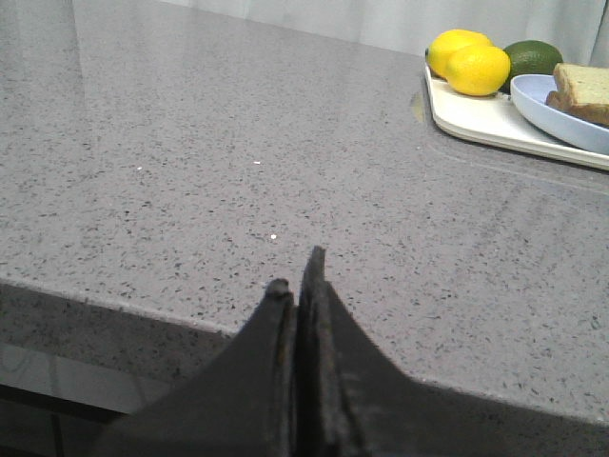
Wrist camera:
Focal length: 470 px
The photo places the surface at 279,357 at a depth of 0.085 m.
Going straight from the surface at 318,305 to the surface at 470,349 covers 0.122 m.
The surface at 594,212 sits 0.337 m from the camera.
